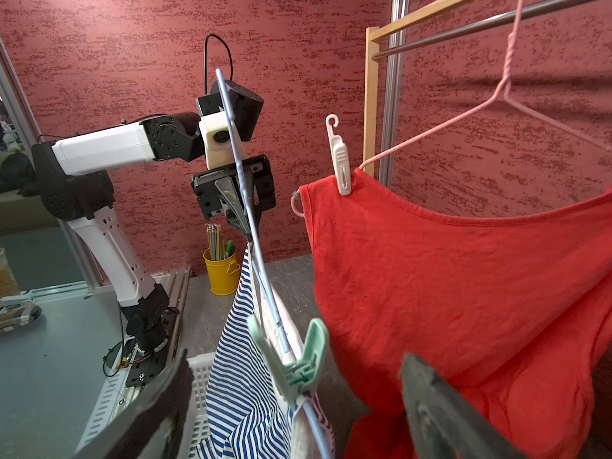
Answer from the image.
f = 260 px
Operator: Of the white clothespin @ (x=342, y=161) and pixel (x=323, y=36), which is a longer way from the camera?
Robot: pixel (x=323, y=36)
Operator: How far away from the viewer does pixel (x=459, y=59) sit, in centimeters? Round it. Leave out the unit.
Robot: 60
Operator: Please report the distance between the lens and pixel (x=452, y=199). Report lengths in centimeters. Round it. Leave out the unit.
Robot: 69
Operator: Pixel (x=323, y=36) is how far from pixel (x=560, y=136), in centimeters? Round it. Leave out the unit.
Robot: 60
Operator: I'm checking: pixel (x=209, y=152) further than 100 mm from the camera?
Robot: yes
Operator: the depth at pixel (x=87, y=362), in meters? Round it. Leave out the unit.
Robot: 0.59
